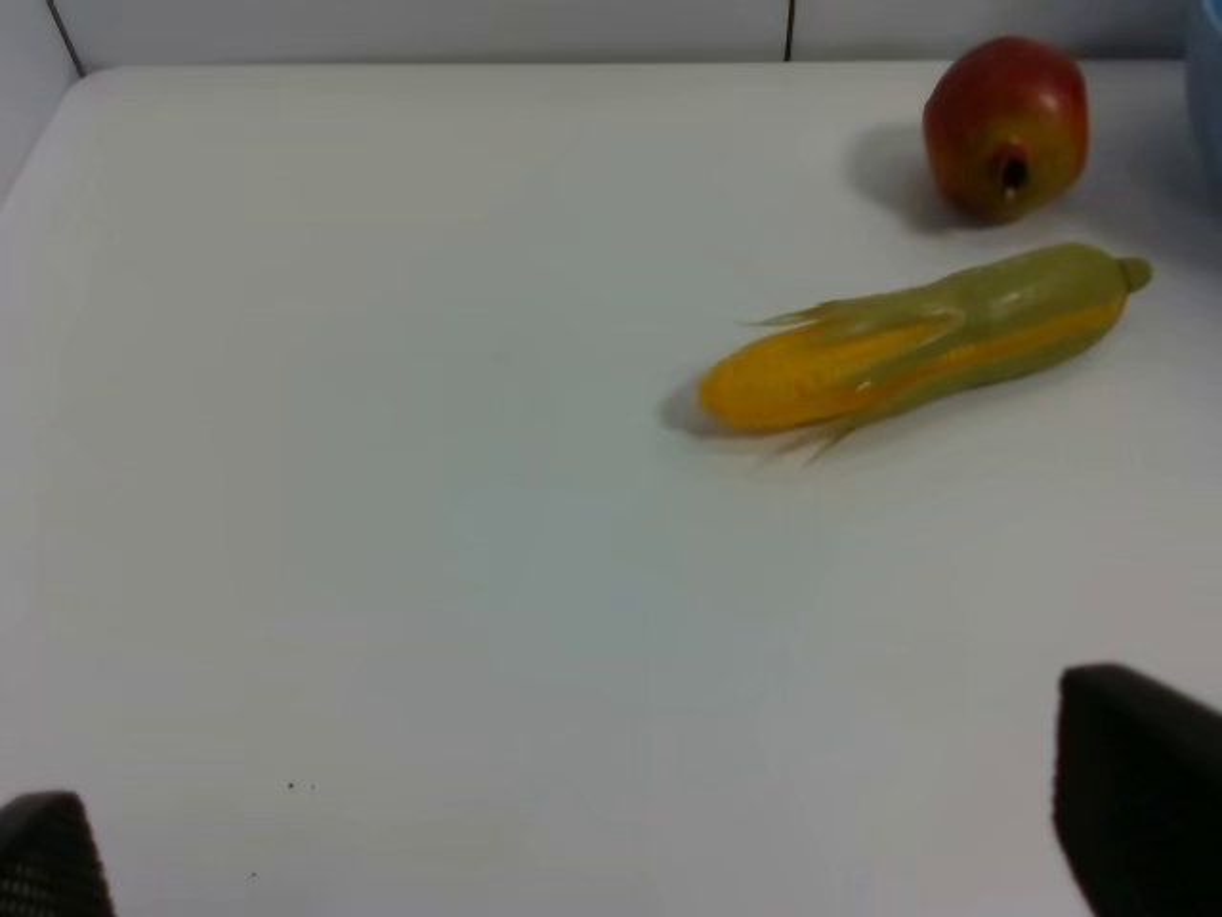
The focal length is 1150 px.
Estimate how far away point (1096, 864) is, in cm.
11.7
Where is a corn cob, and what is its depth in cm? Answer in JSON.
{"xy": [915, 362], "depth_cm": 41.8}
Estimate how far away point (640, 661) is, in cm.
37.6
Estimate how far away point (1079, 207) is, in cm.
52.4
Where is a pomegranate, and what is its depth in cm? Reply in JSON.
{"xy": [1007, 128], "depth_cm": 46.8}
